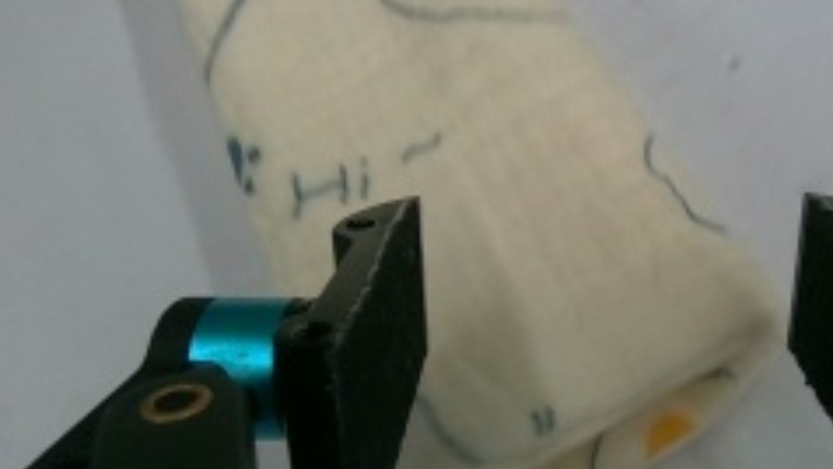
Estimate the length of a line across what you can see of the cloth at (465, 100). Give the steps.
Physical span ≈ 7.1 cm
Edges: (248, 192), (590, 49)
Apparent span = √((590 − 248)² + (192 − 49)²) = 371 px
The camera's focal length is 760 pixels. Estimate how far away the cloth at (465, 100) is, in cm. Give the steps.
Distance = focal length × physical span / apparent span = 760 × 7.1 / 371 = 14.5 cm
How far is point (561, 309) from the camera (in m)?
0.10
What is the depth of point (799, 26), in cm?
15.6
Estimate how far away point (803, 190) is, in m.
0.14
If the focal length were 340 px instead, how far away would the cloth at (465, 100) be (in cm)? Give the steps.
Distance = focal length × physical span / apparent span = 340 × 7.1 / 371 = 6.5 cm
